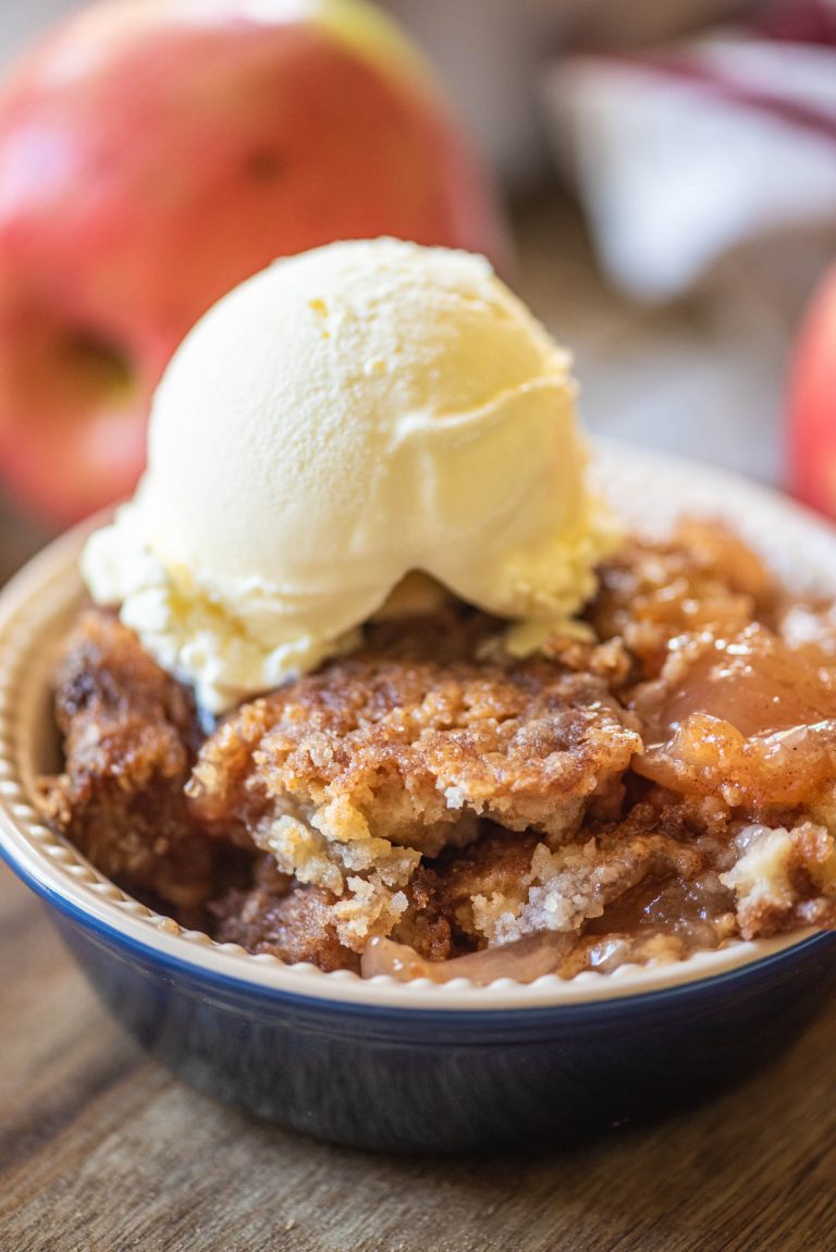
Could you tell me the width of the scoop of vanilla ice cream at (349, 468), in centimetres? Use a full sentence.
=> From the image, the width of the scoop of vanilla ice cream at (349, 468) is estimated at 6.3 centimetres.
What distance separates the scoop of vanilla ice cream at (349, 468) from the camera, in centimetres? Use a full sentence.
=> The camera sees the scoop of vanilla ice cream at (349, 468) at a depth of 23.8 centimetres.
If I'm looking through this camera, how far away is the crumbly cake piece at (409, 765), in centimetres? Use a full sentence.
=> Seen from the camera, the crumbly cake piece at (409, 765) lies at a depth of 22.2 centimetres.
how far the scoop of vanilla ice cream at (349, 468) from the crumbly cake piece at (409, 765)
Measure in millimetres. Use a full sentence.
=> The segment joining the scoop of vanilla ice cream at (349, 468) and the crumbly cake piece at (409, 765) has a length of 37 millimetres.
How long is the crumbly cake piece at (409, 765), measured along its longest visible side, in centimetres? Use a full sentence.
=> Measured along its longest side, the crumbly cake piece at (409, 765) is about 4.9 centimetres.
